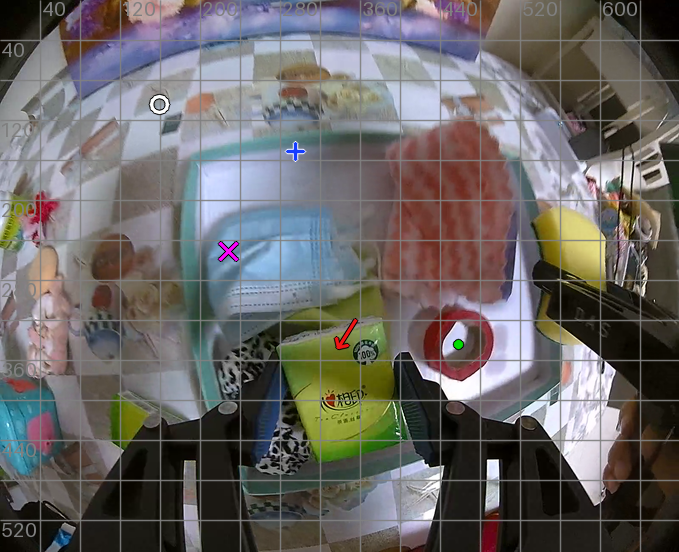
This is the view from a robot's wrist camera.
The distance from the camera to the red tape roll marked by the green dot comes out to 18.4 centimetres.
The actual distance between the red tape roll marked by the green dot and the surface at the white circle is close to 35.5 centimetres.
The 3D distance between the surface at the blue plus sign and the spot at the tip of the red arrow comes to 14.0 centimetres.
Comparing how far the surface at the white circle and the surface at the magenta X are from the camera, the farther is the surface at the white circle.
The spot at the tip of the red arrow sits 10.3 centimetres from the camera.
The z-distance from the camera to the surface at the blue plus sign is 16.5 centimetres.
